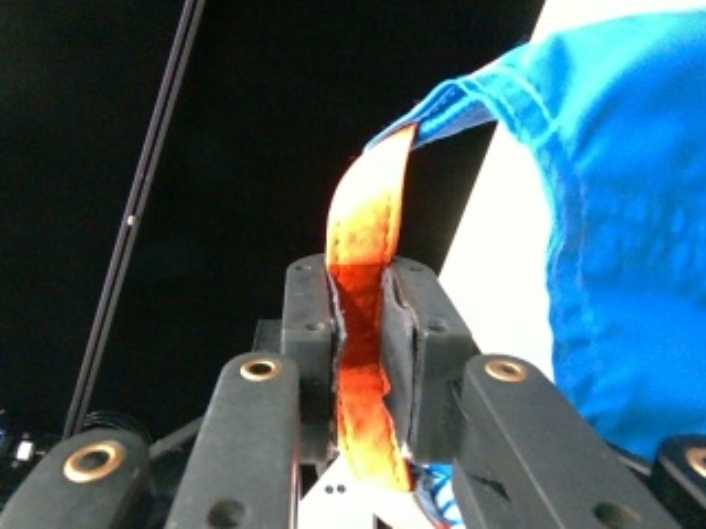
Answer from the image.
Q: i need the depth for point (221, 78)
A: 104.2 cm, roughly.
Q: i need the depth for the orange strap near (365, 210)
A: 10.6 cm, roughly.
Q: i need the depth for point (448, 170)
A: 119.3 cm, roughly.
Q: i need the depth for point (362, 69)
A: 113.3 cm, roughly.
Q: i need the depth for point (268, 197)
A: 114.5 cm, roughly.
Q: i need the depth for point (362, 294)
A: 11.4 cm, roughly.
